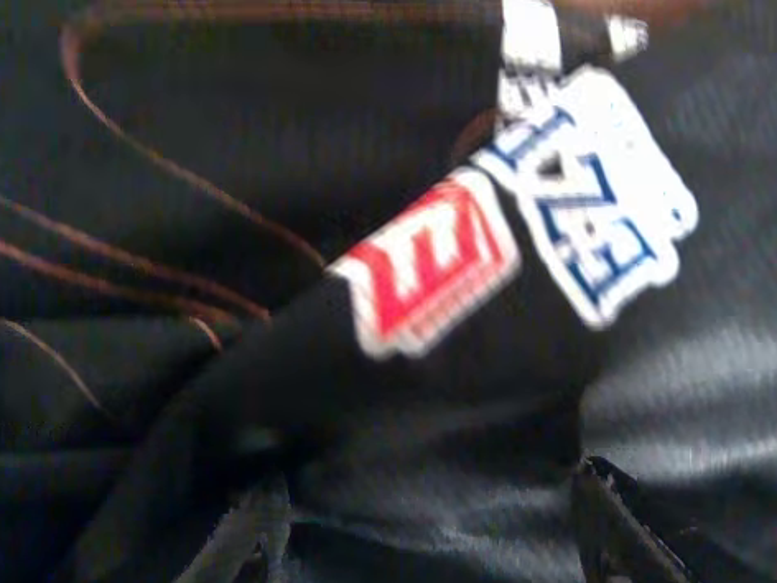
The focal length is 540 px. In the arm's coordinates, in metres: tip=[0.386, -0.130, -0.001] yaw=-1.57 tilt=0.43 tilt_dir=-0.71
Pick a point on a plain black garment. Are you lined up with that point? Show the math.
Plain black garment: pixel (94, 430)
Where the gripper would land: (420, 481)
Error right in the image: about -0.053 m
Error up in the image: about 0.013 m
Image right, in the arm's axes = (cos(yaw), sin(yaw)) = (cos(-1.57), sin(-1.57)) = (0.001, -1.000)
Image up, in the arm's axes = (-sin(yaw), cos(yaw)) = (1.000, 0.001)
Move = error right * image right + error up * image up = -0.053 * (0.001, -1.000) + 0.013 * (1.000, 0.001) = (0.013, 0.053) m
New position = tip + move = (0.386, -0.130) + (0.013, 0.053) = (0.399, -0.077) m
Length of the move = sqrt(0.013^2 + 0.053^2) = 0.055 m
Lined up (within 0.02 m)? 0.055 >= 0.02, so no
